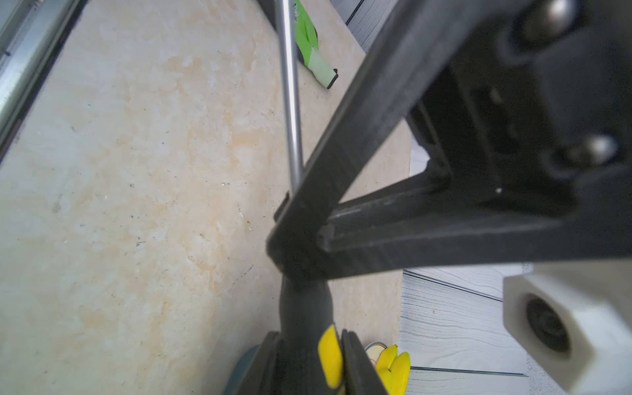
Is the surface at [75, 126] nearer to the point the photo was taken from than the surface at [225, 261]?
Yes
I want to know how far the surface at [251, 149] is from the camera. Give it in centimetres. Use a full sentence.
The camera is separated from the surface at [251, 149] by 30.7 centimetres.
Tell me which of the surface at [157, 134] and the surface at [93, 351] is more distant from the lens. Use a full sentence.
Measured from the camera, the farther of the surface at [157, 134] and the surface at [93, 351] is the surface at [157, 134].
camera to the surface at [129, 333] distance pls
Give it in centimetres. Use a full sentence.
The surface at [129, 333] is at a depth of 20.7 centimetres.
At what distance from the camera does the surface at [79, 65] appear, in centimetres? Use a full sentence.
From where the picture was taken, the surface at [79, 65] is about 19.5 centimetres away.
Tell me how far it is between the surface at [225, 261] and the surface at [157, 134]. Give it in centimetres. Use a full sentence.
The surface at [225, 261] and the surface at [157, 134] are 15.0 centimetres apart.
how far is the surface at [251, 149] from the surface at [79, 65] in real life
Give it in centimetres. Use a full sentence.
The surface at [79, 65] and the surface at [251, 149] sit about 17.0 centimetres from each other.
